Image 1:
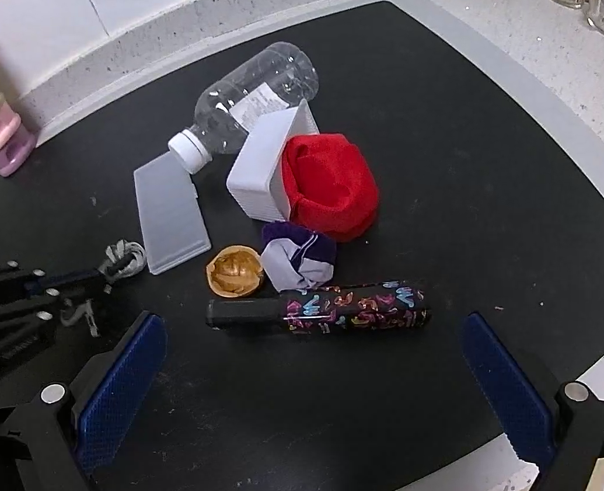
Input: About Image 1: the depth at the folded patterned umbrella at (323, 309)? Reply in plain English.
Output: Roughly 18.6 centimetres from the viewpoint.
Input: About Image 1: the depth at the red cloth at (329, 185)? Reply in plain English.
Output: About 19.8 centimetres from the camera.
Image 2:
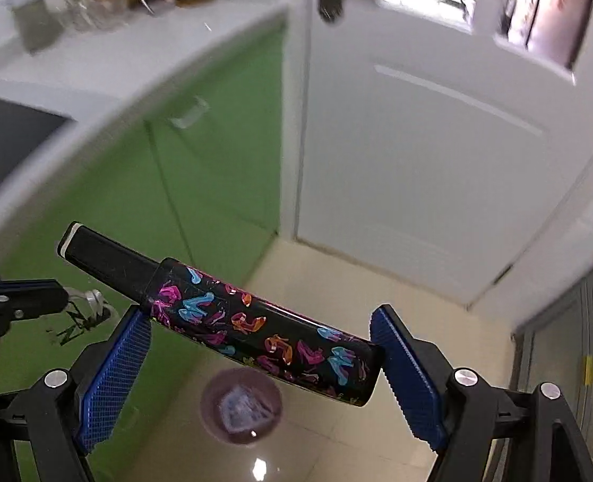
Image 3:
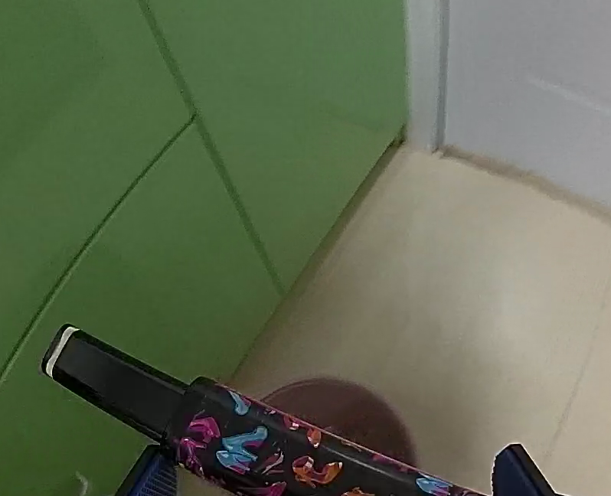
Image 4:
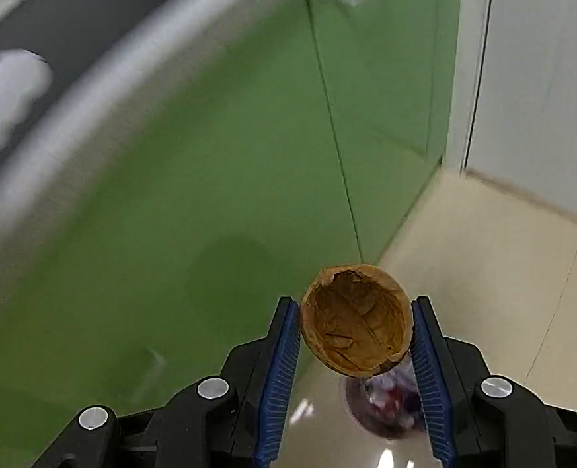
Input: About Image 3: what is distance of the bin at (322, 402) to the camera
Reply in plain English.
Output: The bin at (322, 402) sits about 51.6 centimetres away.
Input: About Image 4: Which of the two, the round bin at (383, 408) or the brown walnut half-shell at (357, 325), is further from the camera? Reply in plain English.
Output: the round bin
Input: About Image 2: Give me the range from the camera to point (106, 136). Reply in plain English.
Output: Its depth is about 29.9 centimetres.
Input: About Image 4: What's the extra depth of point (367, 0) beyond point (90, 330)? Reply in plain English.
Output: Just about 7.5 centimetres.
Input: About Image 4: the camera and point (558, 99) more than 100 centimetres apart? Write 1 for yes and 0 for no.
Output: 0
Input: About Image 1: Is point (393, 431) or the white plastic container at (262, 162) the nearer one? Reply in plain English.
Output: Point (393, 431) is closest.
